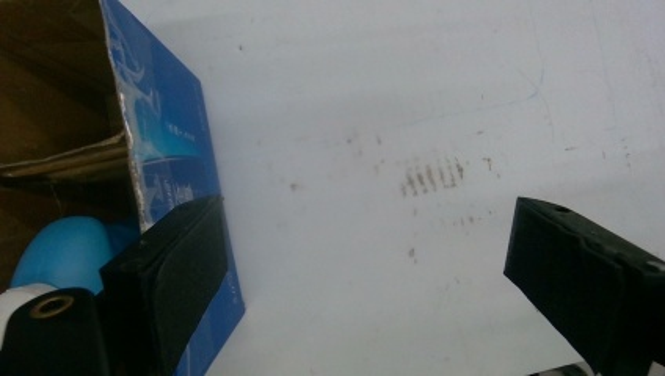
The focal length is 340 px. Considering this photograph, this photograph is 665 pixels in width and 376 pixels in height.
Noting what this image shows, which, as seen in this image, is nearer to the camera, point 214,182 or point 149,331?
point 149,331

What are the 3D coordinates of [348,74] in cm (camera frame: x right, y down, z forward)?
(1.7, -12.2, 36.2)

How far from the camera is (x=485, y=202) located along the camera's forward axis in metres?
0.371

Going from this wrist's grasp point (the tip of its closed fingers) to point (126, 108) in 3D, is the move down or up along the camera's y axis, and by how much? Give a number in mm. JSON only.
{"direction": "up", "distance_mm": 51}

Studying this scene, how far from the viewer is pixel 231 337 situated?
353 mm

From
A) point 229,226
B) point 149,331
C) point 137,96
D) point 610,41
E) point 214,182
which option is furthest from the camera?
point 610,41

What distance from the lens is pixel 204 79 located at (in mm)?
353

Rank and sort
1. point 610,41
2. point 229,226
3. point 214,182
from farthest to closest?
point 610,41
point 229,226
point 214,182

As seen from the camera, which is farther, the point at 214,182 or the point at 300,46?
the point at 300,46

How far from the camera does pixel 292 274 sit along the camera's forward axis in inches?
14.07

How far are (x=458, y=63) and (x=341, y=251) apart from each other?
0.789 ft

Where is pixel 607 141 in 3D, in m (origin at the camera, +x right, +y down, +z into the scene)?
(0.310, -0.053, 0.380)

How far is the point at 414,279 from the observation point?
1.199 feet

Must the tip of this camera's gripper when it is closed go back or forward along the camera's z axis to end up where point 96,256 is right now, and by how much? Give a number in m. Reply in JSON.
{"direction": "forward", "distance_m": 0.079}

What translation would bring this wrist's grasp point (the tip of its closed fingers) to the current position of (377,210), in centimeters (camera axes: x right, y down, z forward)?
(3.8, 1.6, 25.0)

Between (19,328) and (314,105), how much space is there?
0.326 meters

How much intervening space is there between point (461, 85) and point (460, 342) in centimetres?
28.0

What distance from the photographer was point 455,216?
0.369 m

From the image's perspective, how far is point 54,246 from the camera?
18.7cm

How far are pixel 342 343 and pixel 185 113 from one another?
27.5 centimetres

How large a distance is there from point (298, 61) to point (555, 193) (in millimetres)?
317

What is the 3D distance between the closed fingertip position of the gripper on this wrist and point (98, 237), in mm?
171

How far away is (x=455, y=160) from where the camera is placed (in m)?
0.369

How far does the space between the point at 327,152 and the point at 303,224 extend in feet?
0.262

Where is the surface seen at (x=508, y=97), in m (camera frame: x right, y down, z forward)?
(0.194, -0.100, 0.373)

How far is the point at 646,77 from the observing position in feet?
1.257

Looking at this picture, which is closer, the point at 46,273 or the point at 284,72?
the point at 46,273
